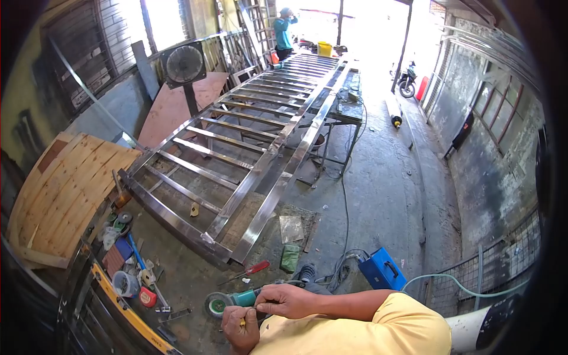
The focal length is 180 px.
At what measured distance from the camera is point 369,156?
6.326 feet

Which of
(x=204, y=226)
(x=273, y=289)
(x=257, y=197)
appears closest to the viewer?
(x=273, y=289)

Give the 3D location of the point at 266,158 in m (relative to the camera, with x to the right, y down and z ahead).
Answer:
(-0.035, -0.054, 0.855)

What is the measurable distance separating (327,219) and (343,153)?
853mm

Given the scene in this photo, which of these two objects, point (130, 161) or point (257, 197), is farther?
point (130, 161)

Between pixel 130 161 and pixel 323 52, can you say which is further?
pixel 323 52

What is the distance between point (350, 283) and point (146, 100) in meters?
2.56

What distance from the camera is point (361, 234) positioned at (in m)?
1.37

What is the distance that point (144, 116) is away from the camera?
1515 mm

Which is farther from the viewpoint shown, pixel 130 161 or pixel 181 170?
pixel 130 161

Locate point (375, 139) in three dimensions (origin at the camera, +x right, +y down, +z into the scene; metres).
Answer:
(1.367, -0.418, 2.150)

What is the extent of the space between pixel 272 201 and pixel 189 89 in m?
1.40

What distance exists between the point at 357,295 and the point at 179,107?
221.7cm

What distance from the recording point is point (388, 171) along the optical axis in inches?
70.13

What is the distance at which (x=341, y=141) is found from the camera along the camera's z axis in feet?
6.76

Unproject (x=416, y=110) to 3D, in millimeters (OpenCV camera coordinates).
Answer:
(2933, -1221, 2745)

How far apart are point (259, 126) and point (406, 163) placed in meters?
1.91

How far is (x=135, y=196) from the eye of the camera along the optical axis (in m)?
0.79

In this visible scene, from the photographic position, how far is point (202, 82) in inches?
79.27

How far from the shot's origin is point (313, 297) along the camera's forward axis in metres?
0.28

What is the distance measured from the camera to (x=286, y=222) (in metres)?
0.72

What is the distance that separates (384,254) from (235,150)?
1.76 m

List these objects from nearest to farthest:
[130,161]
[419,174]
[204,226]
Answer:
[204,226] → [130,161] → [419,174]
